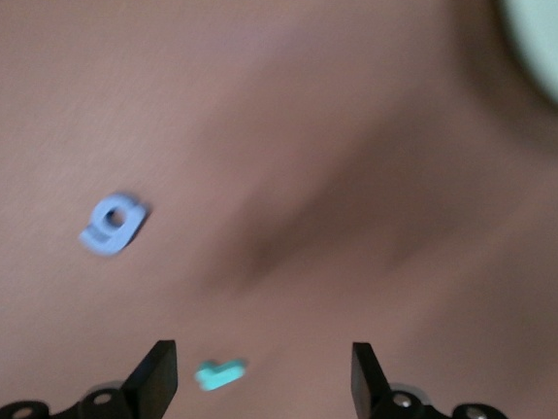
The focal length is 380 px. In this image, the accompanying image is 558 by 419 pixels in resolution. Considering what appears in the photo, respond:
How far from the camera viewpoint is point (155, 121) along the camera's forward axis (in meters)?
0.205

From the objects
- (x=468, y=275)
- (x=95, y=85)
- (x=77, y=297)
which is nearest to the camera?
(x=95, y=85)

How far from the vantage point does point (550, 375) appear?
0.868 feet

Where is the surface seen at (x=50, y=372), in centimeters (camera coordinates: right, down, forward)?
(-13.8, 9.9, 22.8)

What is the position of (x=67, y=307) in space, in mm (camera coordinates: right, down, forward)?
(-124, 57, 221)

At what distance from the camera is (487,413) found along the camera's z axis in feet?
0.317

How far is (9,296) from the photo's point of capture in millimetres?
216

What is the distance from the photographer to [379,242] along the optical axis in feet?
0.756

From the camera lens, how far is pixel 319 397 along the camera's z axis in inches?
9.85

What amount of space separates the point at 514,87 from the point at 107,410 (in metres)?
0.252

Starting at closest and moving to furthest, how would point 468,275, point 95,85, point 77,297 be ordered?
point 95,85 → point 77,297 → point 468,275

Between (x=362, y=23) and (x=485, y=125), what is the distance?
3.71 inches

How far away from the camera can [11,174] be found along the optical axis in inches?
8.02

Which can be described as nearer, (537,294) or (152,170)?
(152,170)

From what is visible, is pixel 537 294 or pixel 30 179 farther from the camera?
pixel 537 294

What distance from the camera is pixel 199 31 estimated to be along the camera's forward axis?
0.649 ft

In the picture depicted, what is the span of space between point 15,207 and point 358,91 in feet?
0.652

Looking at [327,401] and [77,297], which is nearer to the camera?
[77,297]

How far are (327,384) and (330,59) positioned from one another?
20.4cm

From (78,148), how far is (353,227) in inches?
6.32

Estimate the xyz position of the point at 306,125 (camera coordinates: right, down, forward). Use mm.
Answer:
(15, -47, 212)

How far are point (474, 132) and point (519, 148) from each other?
0.033 m

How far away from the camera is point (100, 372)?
23.1 cm
